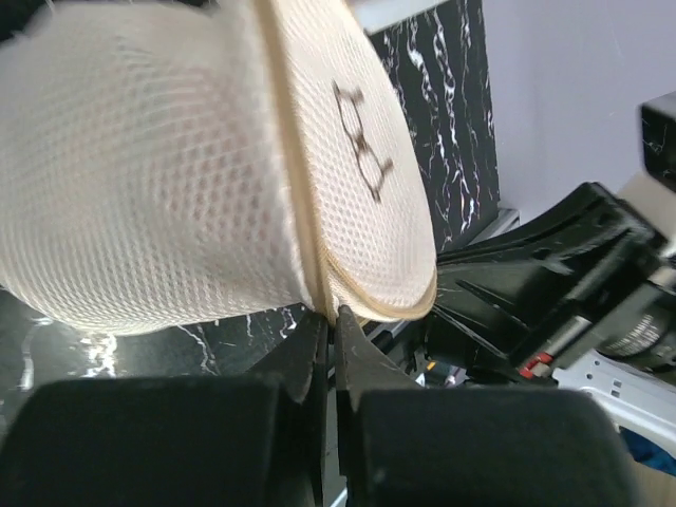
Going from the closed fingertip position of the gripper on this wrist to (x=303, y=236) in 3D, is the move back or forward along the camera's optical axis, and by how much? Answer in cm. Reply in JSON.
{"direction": "back", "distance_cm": 3.1}

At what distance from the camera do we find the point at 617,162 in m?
0.57

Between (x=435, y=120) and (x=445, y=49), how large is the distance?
0.286 ft

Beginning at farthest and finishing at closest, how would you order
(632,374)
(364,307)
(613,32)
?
(613,32)
(632,374)
(364,307)

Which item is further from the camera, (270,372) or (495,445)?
(270,372)

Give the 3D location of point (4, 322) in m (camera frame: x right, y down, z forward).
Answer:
(-0.178, 0.035, 0.217)

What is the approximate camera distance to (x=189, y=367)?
0.30 metres

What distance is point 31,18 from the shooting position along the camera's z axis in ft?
0.69

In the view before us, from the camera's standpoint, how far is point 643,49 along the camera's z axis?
0.49 m

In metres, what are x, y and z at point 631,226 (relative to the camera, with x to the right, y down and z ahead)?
(0.138, -0.015, 0.193)

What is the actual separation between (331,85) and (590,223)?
0.15 m

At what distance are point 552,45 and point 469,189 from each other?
219 mm

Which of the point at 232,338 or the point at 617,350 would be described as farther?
the point at 232,338

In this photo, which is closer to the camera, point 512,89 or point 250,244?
point 250,244

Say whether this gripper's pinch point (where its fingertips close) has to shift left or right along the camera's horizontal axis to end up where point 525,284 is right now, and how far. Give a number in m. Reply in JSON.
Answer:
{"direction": "right", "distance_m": 0.105}

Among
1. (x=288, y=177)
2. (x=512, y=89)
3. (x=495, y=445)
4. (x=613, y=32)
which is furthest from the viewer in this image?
(x=512, y=89)

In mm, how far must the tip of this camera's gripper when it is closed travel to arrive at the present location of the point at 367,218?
41

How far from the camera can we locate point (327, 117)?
6.13 inches

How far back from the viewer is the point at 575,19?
0.52 metres

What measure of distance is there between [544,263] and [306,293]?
0.482ft

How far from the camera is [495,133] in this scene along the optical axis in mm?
638

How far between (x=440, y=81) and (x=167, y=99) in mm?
450

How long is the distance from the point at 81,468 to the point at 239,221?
0.09 meters

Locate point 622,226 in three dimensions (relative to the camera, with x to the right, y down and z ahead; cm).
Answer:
(13.4, -1.5, 19.4)

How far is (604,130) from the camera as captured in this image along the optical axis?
558 mm

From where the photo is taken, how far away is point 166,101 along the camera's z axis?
0.11m

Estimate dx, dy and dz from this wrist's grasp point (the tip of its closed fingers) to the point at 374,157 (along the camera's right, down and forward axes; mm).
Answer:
(18, -65, 38)
